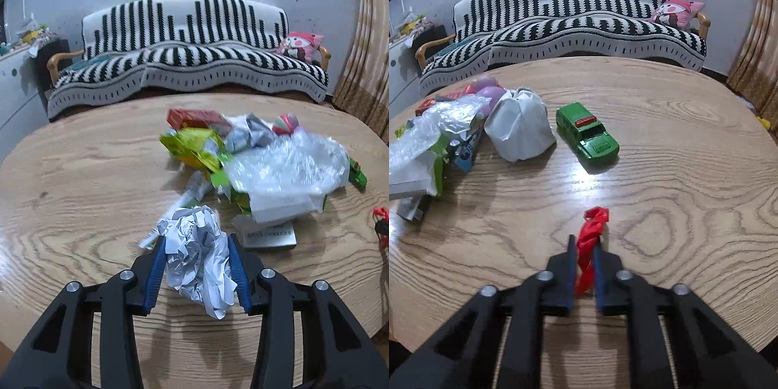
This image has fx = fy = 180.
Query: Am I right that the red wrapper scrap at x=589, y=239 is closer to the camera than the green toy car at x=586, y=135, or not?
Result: yes
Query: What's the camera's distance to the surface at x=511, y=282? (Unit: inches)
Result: 5 inches
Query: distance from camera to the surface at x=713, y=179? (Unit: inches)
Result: 6 inches
